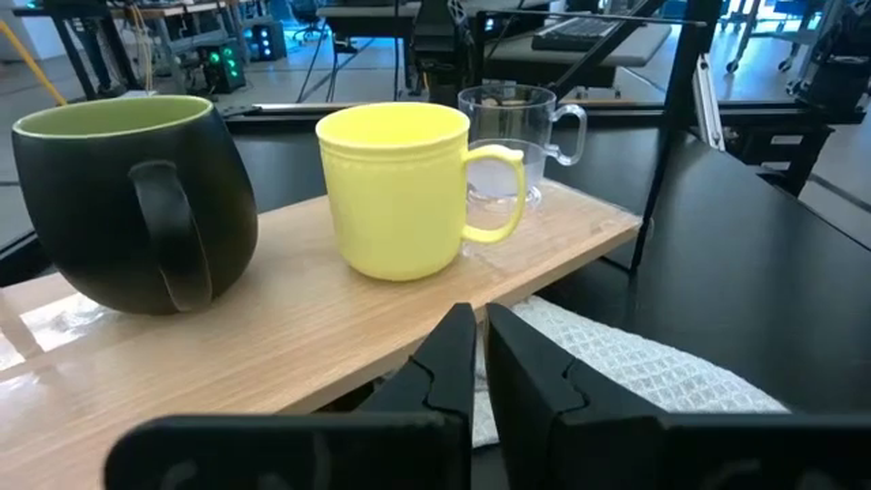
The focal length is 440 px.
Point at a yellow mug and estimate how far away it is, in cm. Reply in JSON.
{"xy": [398, 157], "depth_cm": 23.5}
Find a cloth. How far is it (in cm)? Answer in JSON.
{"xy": [672, 379], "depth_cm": 23.3}
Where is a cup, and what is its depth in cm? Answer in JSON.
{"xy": [512, 110], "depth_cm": 30.5}
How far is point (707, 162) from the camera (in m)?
0.540
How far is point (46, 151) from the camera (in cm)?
19.5
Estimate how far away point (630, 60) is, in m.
0.851
